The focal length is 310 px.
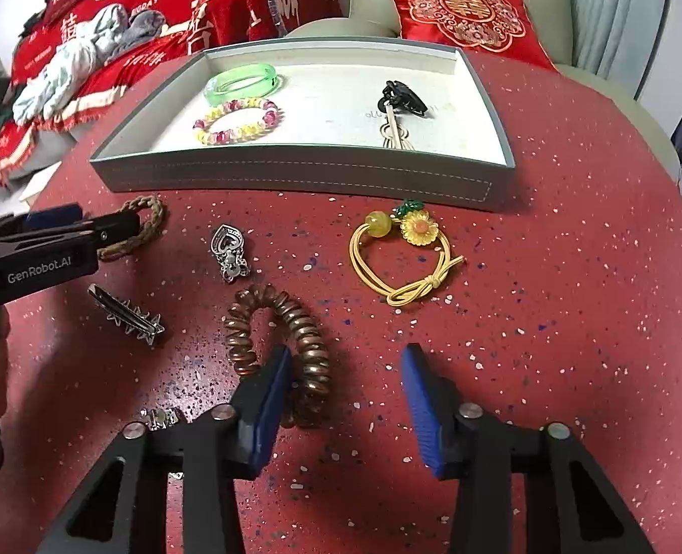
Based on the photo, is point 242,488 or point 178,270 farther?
point 178,270

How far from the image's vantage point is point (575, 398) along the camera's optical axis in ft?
0.364

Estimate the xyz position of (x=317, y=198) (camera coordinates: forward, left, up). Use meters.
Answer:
(0.177, 0.014, 0.046)

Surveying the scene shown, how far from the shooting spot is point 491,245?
0.515 ft

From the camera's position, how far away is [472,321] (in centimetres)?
13.6

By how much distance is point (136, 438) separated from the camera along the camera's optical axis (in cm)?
6.1

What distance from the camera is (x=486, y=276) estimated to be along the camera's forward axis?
148mm

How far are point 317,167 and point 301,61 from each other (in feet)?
0.709

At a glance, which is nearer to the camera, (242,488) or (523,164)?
(242,488)

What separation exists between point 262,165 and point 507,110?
0.780ft

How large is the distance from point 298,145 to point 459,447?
148 mm

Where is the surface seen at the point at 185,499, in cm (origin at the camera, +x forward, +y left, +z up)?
(4.6, 3.2, -4.6)

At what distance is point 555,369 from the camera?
120 mm

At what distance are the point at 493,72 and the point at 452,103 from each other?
143 millimetres

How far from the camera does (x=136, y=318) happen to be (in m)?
0.136

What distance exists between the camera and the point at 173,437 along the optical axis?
0.069 metres

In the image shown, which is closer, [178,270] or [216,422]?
[216,422]

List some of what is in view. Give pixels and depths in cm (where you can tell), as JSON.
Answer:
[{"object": "toothed metal hair clip", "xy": [127, 314], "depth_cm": 13.7}, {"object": "silver heart-shaped pendant", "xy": [230, 252], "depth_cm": 15.3}, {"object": "green bangle", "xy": [245, 78]}, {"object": "copper spiral hair tie", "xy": [278, 335]}, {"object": "thin gold hairpin", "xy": [394, 131], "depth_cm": 19.8}, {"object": "grey tray", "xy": [303, 174], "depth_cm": 16.6}]
